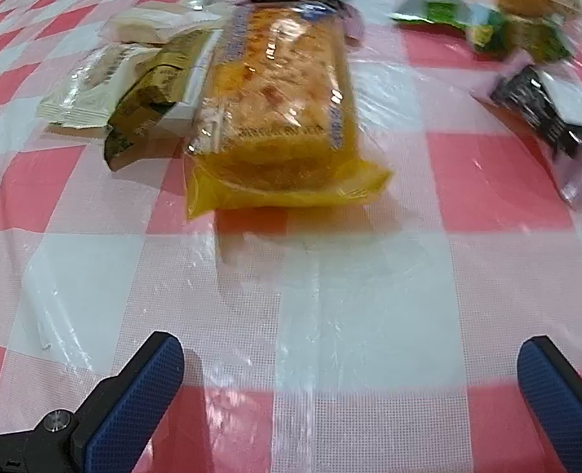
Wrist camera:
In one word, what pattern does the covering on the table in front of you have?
Checked
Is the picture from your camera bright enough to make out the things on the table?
Yes, the scene is well lit, though the image is a little soft and grainy.
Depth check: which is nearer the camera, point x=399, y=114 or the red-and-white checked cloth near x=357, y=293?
the red-and-white checked cloth near x=357, y=293
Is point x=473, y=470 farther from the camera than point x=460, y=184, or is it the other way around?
Point x=460, y=184 lies farther out.
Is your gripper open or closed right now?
My gripper is open, with its two fingers spread wide apart.
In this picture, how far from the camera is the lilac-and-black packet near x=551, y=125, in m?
The depth is 0.136 meters.
